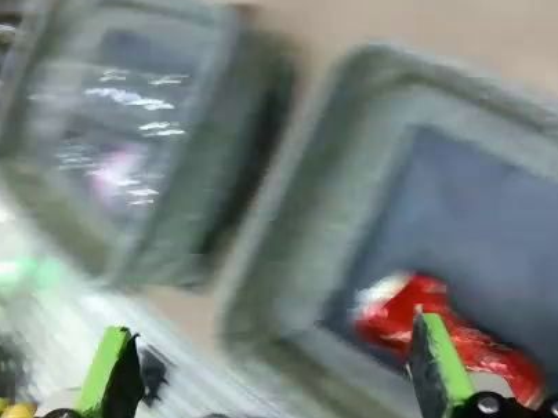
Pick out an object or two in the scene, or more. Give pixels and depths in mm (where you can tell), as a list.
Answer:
- basket (286,215)
- red can (479,355): 276 mm

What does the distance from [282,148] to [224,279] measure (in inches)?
4.83

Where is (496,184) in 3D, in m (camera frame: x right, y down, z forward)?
(0.142, -0.016, 0.307)

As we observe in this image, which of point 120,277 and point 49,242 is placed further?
point 49,242

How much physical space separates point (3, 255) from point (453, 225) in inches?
30.47

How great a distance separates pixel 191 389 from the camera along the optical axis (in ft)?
2.010

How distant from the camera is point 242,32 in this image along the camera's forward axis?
329mm

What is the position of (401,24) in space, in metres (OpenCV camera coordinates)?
(0.093, -0.139, 0.354)

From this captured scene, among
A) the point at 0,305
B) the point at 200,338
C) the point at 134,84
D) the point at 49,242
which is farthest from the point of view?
the point at 0,305

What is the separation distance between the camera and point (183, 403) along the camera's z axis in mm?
618

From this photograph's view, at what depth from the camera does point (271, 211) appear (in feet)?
1.002

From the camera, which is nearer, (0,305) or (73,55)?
(73,55)

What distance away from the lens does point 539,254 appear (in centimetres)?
29.3

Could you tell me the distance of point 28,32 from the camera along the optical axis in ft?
1.561

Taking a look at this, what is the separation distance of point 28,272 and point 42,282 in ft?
0.147

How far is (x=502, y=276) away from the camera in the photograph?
0.999 feet

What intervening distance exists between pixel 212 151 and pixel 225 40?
0.078 meters

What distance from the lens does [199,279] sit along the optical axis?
1.403ft
